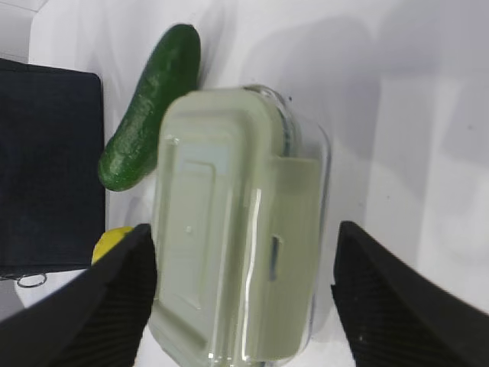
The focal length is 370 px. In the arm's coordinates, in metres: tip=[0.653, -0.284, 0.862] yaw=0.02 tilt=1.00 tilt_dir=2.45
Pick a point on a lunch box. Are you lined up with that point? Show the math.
Lunch box: at (229, 222)
Where the gripper would land if it went straight down: (379, 240)
Error right in the picture ~ -0.037 m
Error up in the picture ~ 0.009 m
Picture right, in the arm's axes = (cos(yaw), sin(yaw)) = (cos(0.02), sin(0.02)) = (1.000, 0.020)
Picture up, in the arm's axes = (-sin(yaw), cos(yaw)) = (-0.020, 1.000)
Move = error right * picture right + error up * picture up = -0.037 * (1.000, 0.020) + 0.009 * (-0.020, 1.000) = (-0.037, 0.008) m
New position = tip + move = (0.653, -0.284) + (-0.037, 0.008) = (0.616, -0.276) m
Distance to move = sqrt((-0.037)**2 + 0.008**2) = 0.038 m
Lined up (within 0.02 m)? 0.038 >= 0.02, so no
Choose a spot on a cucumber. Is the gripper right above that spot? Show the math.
Cucumber: at (150, 107)
Where the gripper would land if it went straight down: (379, 240)
Error right in the picture ~ -0.159 m
Error up in the picture ~ 0.098 m
Picture right, in the arm's axes = (cos(yaw), sin(yaw)) = (cos(0.02), sin(0.02)) = (1.000, 0.020)
Picture up, in the arm's axes = (-sin(yaw), cos(yaw)) = (-0.020, 1.000)
Move = error right * picture right + error up * picture up = -0.159 * (1.000, 0.020) + 0.098 * (-0.020, 1.000) = (-0.161, 0.095) m
New position = tip + move = (0.653, -0.284) + (-0.161, 0.095) = (0.492, -0.189) m
Distance to move = sqrt((-0.161)**2 + 0.095**2) = 0.187 m
Lined up (within 0.02 m)? 0.187 >= 0.02, so no
